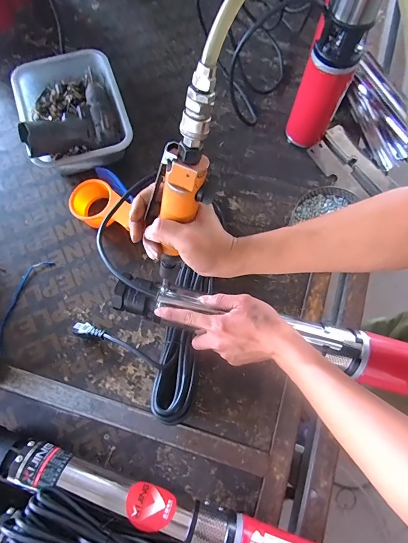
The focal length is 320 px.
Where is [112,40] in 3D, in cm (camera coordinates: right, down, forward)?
(-21.6, -54.4, 80.1)

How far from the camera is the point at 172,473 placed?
0.457 metres

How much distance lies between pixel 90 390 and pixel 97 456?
0.099 m

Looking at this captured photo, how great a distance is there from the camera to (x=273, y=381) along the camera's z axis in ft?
1.670

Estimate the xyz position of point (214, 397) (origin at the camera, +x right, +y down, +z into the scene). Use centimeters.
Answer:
(1.6, 20.3, 49.9)

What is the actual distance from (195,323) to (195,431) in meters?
0.183

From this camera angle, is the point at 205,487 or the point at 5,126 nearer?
the point at 205,487

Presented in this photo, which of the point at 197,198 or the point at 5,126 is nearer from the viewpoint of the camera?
the point at 197,198

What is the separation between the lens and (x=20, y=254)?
1.927ft

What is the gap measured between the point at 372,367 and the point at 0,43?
3.364ft

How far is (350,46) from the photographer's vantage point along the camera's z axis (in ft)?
1.624

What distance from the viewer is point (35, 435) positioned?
18.79 inches

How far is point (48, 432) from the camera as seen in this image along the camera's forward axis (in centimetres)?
47.7

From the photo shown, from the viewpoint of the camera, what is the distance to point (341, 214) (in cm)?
34.8

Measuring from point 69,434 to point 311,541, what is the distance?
373 mm

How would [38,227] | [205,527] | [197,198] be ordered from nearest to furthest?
1. [197,198]
2. [205,527]
3. [38,227]

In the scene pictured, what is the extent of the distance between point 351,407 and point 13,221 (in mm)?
629

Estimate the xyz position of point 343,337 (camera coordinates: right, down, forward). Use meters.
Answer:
(0.207, 0.099, 0.468)

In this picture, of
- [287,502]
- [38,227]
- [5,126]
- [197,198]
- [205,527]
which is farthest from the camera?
[5,126]

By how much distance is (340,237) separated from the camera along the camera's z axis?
33.6 centimetres

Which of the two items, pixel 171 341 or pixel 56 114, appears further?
pixel 56 114

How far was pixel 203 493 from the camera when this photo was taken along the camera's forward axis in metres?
0.448

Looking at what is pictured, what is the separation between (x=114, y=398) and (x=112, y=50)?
774 millimetres
